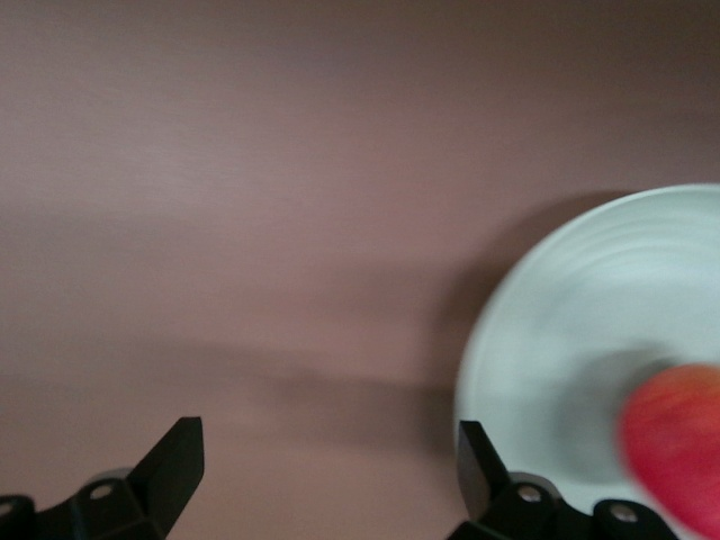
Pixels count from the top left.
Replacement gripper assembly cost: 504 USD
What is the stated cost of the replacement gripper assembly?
504 USD
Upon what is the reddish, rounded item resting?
The reddish item is resting on the pale dish.
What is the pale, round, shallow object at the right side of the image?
A plate or shallow bowl
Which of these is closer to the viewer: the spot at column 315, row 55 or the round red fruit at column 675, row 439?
The round red fruit at column 675, row 439.
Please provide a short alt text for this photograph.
A gripper is positioned above a pinkish surface, with part of a dish and a red fruit visible at the right.
